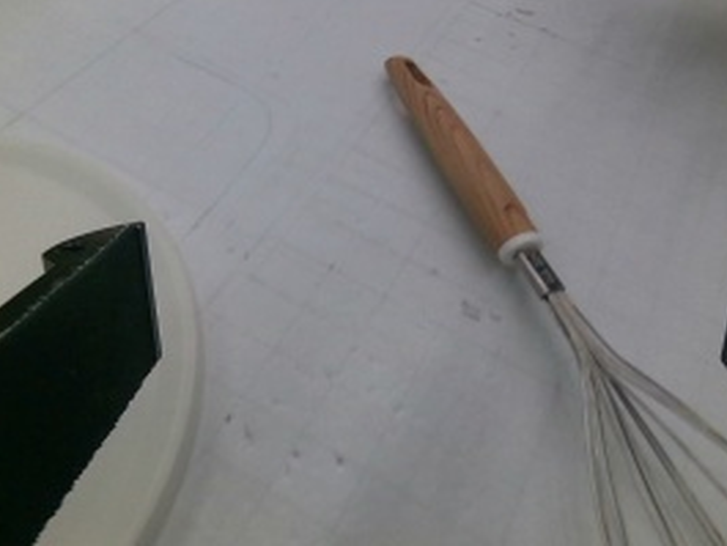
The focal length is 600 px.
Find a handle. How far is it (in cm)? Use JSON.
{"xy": [495, 209], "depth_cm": 23.1}
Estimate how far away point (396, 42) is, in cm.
31.8
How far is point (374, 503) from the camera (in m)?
0.183
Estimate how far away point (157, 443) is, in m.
0.177
